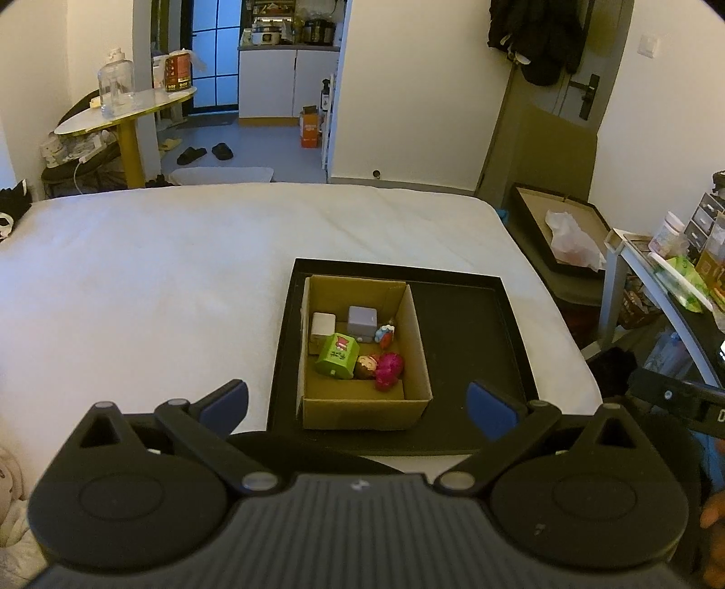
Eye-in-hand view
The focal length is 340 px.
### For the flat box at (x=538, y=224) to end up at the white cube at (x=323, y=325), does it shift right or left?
left

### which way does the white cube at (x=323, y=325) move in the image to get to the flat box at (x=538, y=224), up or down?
up

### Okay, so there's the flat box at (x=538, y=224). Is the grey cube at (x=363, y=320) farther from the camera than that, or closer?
closer

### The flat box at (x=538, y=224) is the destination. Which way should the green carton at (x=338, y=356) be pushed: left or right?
right

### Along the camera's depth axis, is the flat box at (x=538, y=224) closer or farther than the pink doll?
farther

